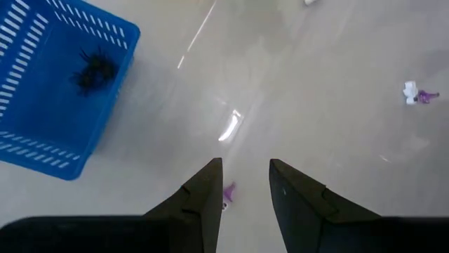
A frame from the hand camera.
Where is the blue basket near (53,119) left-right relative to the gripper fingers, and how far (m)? 0.197 m to the left
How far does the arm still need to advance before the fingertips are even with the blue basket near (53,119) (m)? 0.133 m
